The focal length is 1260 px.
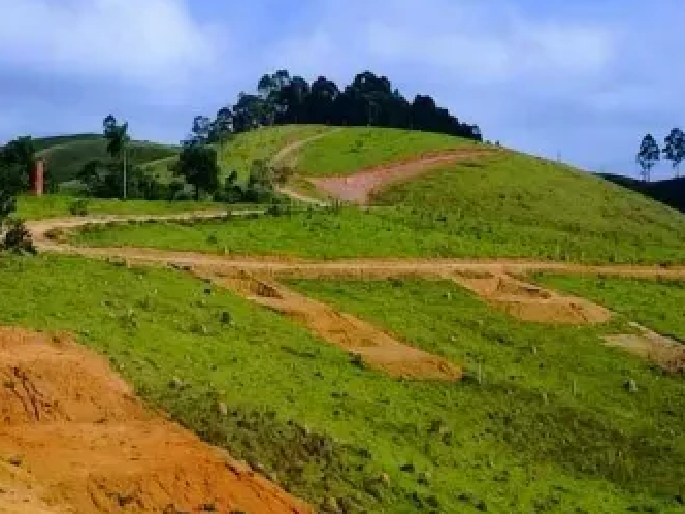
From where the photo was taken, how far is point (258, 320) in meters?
50.1

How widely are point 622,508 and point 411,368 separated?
10.7 m

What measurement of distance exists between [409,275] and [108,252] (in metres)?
15.3

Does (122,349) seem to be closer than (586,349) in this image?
Yes

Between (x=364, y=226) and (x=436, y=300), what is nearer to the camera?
(x=436, y=300)

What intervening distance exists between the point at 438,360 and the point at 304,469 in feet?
48.9

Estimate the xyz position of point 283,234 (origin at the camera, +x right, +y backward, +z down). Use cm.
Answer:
(-320, -6872, -122)

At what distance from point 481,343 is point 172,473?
23871mm

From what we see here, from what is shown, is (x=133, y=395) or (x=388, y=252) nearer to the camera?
(x=133, y=395)

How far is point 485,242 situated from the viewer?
7549 cm

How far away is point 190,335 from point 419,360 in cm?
950

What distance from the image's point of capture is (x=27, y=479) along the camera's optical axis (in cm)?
3217

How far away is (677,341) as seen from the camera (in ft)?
198

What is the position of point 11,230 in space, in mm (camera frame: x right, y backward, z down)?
(-10868, -41520, -872)

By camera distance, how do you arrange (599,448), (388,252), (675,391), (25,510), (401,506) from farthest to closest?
(388,252)
(675,391)
(599,448)
(401,506)
(25,510)

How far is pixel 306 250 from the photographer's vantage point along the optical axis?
217 ft

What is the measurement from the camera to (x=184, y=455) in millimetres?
34414

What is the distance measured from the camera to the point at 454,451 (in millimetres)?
41625

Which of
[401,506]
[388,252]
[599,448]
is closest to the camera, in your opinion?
[401,506]

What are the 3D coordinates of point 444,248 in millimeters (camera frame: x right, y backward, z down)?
(5801, -71744, -455)

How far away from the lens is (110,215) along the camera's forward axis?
69.9 metres

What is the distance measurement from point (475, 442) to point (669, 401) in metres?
13.0

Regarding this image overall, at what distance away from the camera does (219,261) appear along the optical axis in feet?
200
